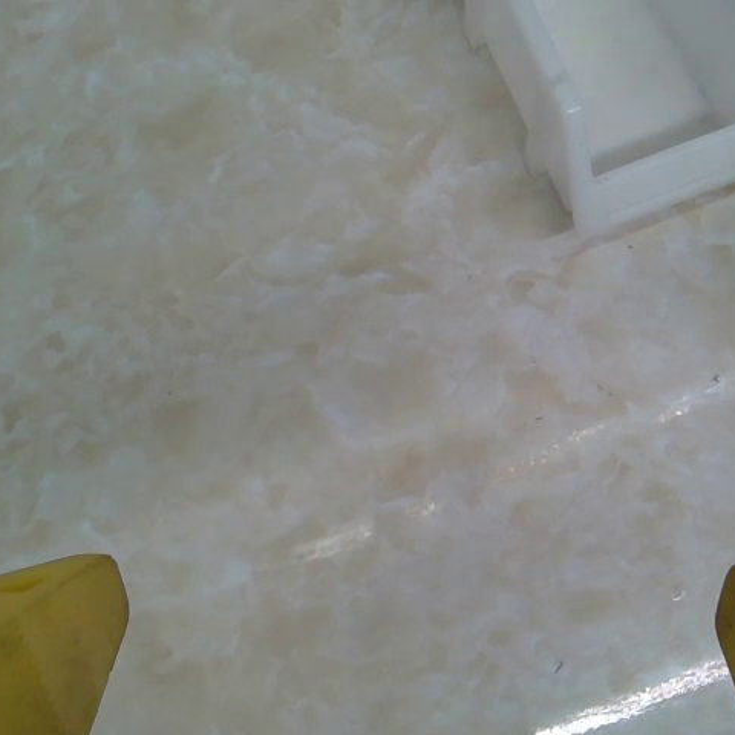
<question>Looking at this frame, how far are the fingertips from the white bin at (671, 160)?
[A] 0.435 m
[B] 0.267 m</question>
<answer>[B] 0.267 m</answer>
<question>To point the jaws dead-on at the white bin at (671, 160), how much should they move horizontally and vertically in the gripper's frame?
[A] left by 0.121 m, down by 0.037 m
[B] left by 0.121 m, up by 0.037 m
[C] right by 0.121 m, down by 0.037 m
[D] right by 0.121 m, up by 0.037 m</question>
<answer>[D] right by 0.121 m, up by 0.037 m</answer>
